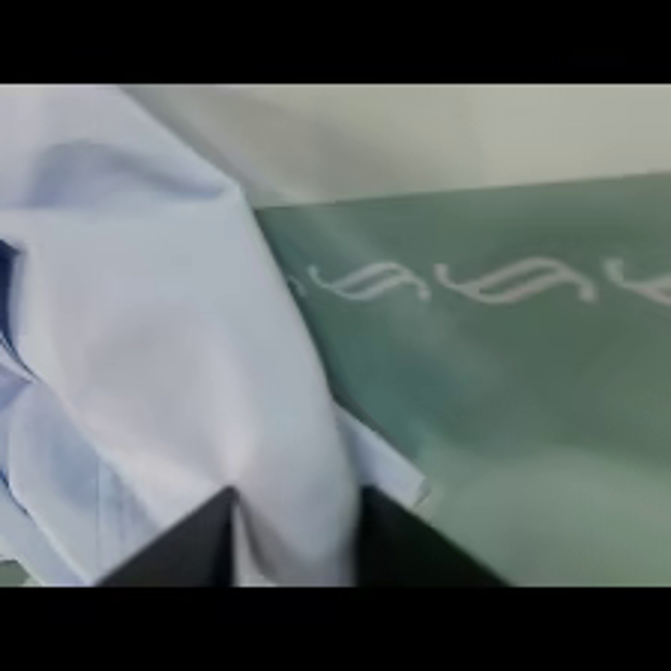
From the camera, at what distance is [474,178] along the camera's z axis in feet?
0.45

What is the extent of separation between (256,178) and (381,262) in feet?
0.13

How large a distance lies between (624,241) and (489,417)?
0.05m

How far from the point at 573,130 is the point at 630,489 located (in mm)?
72

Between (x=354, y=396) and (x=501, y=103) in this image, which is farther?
(x=354, y=396)

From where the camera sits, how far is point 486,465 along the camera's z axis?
6.47 inches

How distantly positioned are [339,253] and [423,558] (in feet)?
0.24

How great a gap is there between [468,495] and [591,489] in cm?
3.2

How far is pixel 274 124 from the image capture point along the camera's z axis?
161 millimetres

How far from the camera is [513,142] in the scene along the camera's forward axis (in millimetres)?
131

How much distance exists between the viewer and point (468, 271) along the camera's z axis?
0.487ft

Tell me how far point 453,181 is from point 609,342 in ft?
0.15

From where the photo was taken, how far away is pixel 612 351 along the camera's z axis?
0.447 feet

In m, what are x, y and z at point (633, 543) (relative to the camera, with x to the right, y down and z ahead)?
(0.072, 0.036, 0.145)

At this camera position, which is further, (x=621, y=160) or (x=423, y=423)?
(x=423, y=423)

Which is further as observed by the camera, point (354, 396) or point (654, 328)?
point (354, 396)

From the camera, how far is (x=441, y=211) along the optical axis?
0.479ft

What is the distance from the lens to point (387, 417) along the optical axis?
17.8 centimetres

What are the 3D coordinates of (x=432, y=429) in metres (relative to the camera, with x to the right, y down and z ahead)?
(0.035, 0.014, 0.171)

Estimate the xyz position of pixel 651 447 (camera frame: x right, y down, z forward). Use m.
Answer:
(0.072, 0.015, 0.138)

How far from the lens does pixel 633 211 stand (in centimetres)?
12.4
